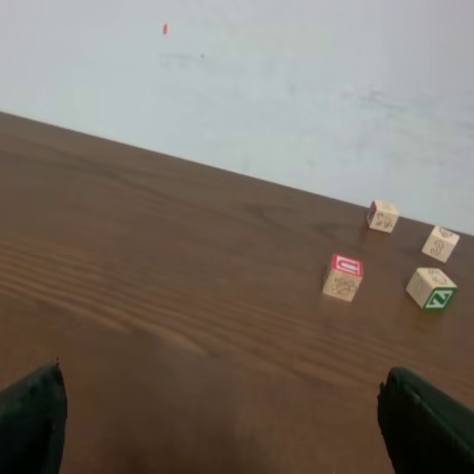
Suppose the cube at (429,289) is slid to the right in the camera's view while the gripper stays still. Relative to the gripper, is the cube at (429,289) moving toward it or away from it? Format: JSON
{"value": "away from it"}
If a tool must reach the whitish block at (345,274) from the side not facing the cube at (429,289), is that right or left, from the camera's view? Format: JSON
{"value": "left"}
If this image were spun half a turn, would the gripper appear right of the whitish block at (345,274)? Format: JSON
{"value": "yes"}
